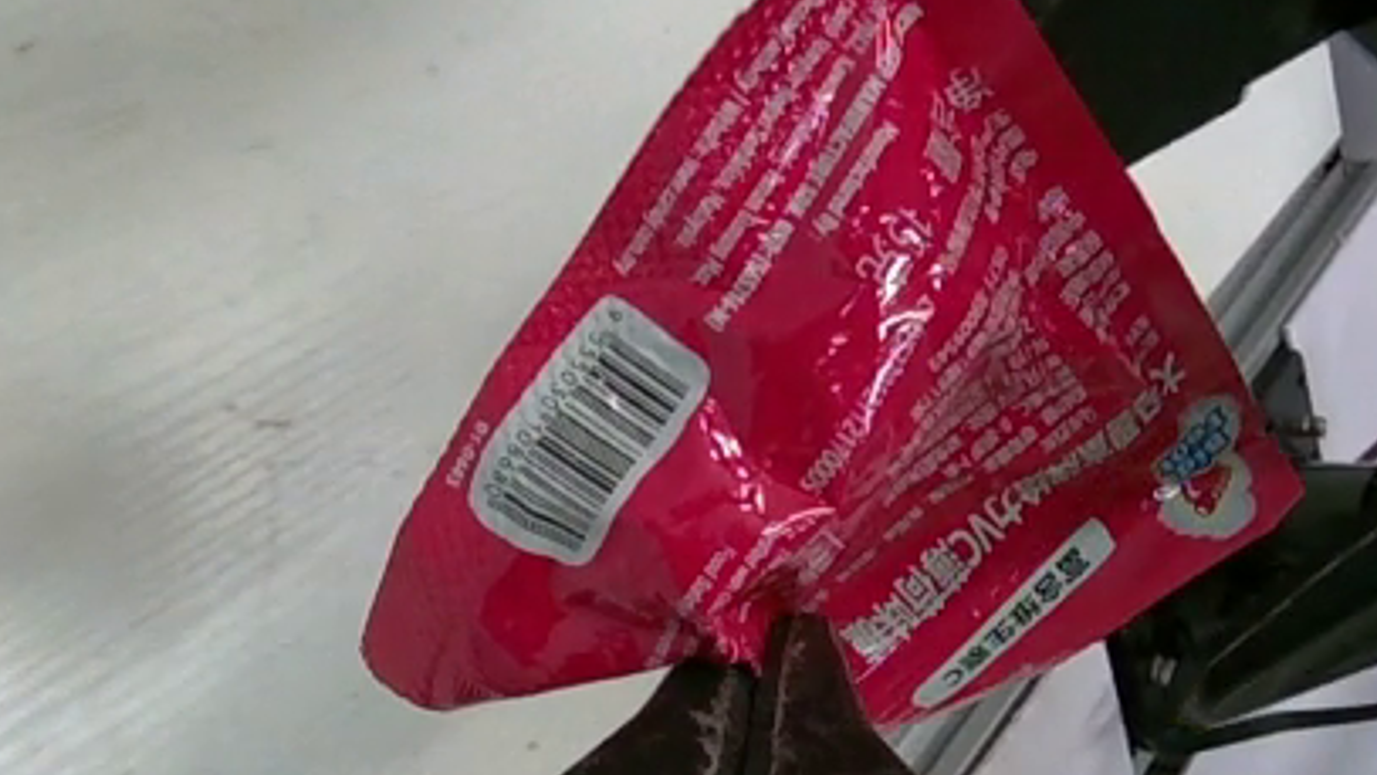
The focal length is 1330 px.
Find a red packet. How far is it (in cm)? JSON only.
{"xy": [871, 363], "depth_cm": 11.7}
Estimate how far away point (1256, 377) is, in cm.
57.4
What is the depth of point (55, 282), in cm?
20.1
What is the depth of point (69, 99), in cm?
20.1
